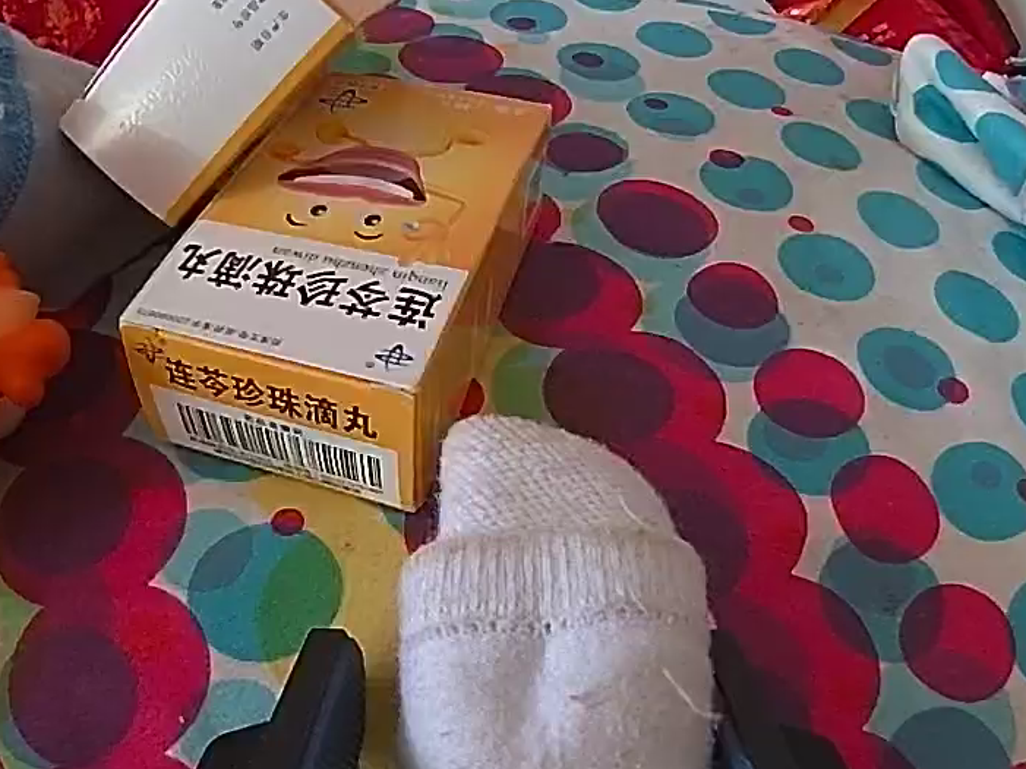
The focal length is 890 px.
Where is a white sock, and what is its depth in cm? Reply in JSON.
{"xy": [555, 740], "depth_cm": 8.8}
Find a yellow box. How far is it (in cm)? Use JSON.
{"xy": [311, 330], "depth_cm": 12.0}
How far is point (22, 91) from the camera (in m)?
0.123
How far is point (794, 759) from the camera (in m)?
0.086
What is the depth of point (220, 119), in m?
0.128
